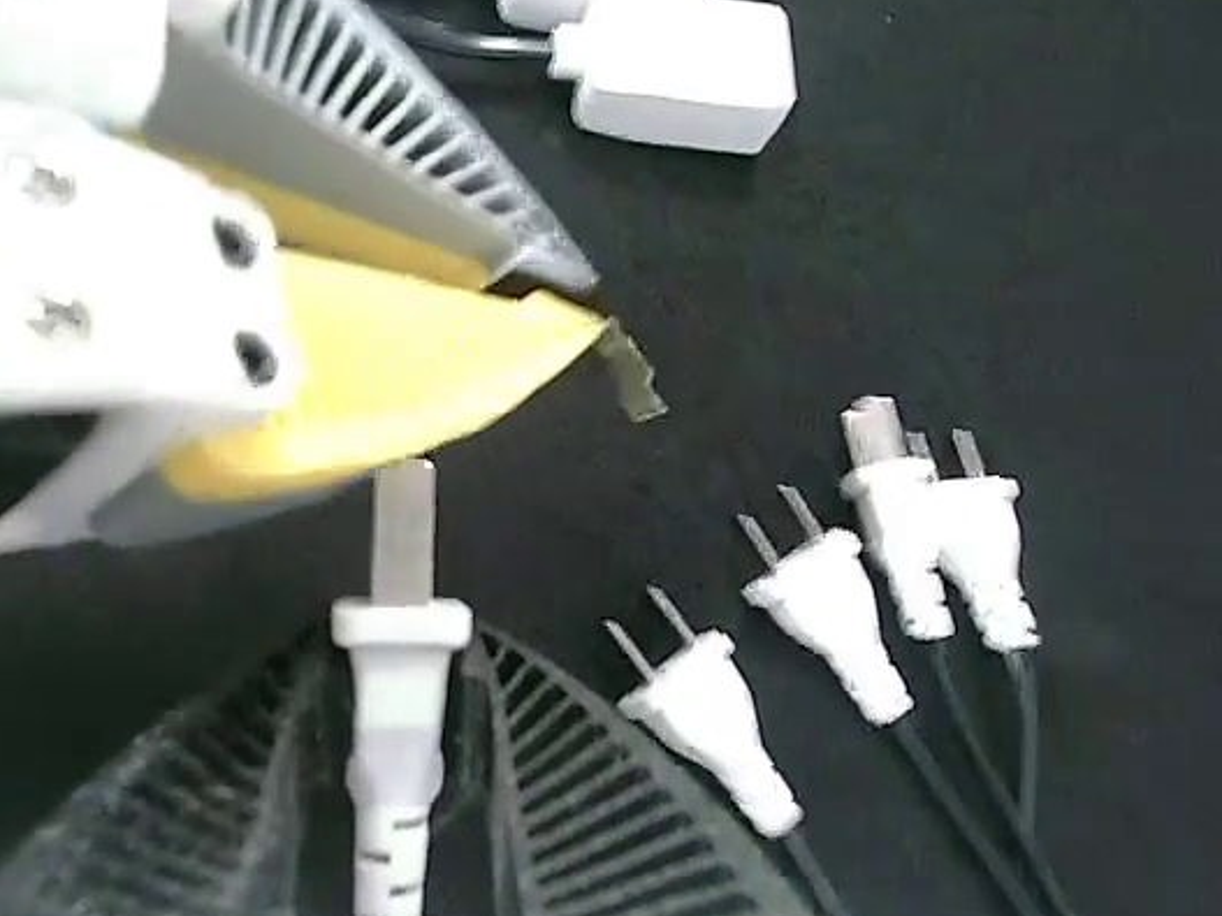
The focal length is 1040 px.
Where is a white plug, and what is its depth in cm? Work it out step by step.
Location: (694, 75)
Endpoints: (552, 56), (794, 83)
Size in pixels = sqrt((794 - 552)^2 + (83 - 56)^2) = 244 px
True size ≈ 5.7 cm
Depth = focal length * true size / size in pixels = 1040 * 5.7 / 244 = 24.3 cm
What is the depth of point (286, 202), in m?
0.123
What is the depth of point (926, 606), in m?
0.226
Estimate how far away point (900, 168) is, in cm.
26.7
